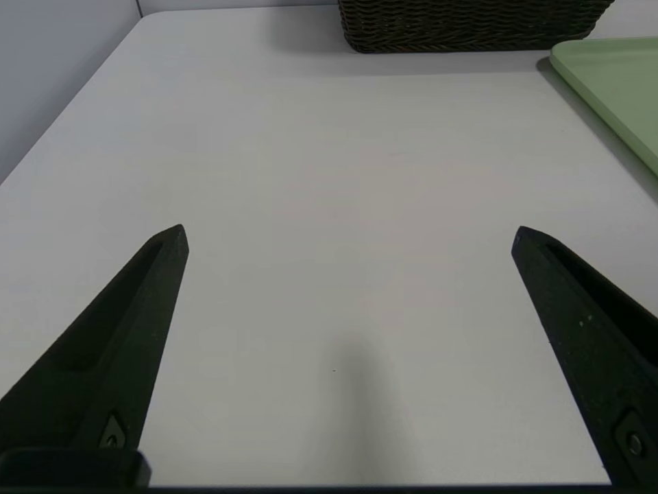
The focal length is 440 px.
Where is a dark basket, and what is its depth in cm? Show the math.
Position in the image: (467, 28)
Edges: (342, 27), (594, 27)
Size in pixels = 594 - 342 = 252 px
Physical size ≈ 23.6 cm
Depth = focal length · physical size / size in pixels = 440 · 23.6 / 252 = 41.2 cm
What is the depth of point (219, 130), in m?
0.34
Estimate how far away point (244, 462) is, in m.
0.17
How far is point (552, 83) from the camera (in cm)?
37.9
